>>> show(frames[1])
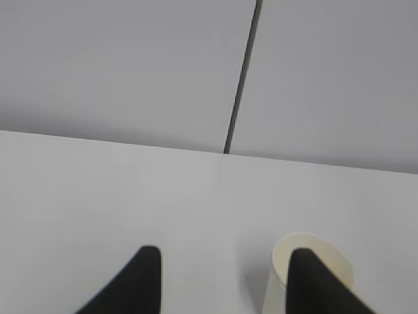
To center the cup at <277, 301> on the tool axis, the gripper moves four centimetres to the right and sixteen centimetres down.
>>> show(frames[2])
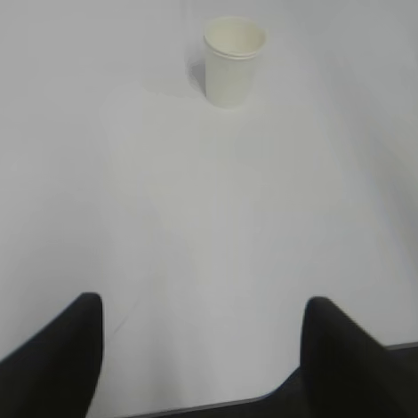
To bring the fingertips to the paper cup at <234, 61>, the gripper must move three centimetres to the right, four centimetres up and forty centimetres forward.
